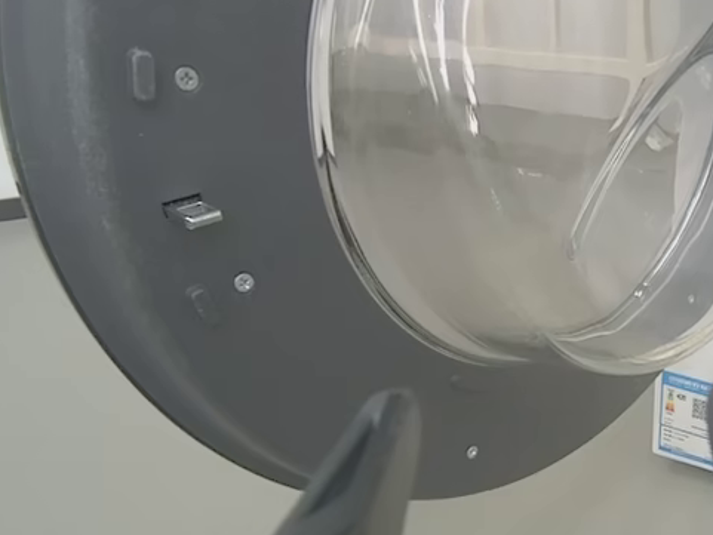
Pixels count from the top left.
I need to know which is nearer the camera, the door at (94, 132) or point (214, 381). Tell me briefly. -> The door at (94, 132) is in front.
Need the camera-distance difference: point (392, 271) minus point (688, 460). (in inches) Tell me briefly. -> Something like -14.3 inches.
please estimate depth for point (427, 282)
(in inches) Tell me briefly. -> Looks like 12.1 inches.
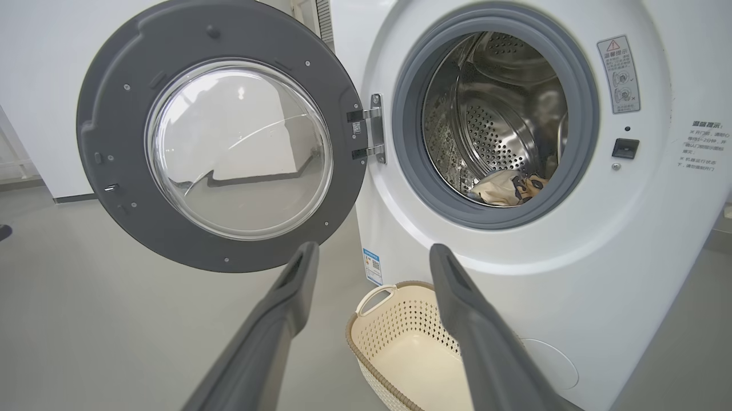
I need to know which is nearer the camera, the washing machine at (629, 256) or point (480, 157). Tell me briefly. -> The washing machine at (629, 256) is in front.
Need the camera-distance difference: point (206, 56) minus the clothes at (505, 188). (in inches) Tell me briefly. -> Something like -5.9 inches.
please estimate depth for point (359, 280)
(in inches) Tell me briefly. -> Looks like 32.5 inches.
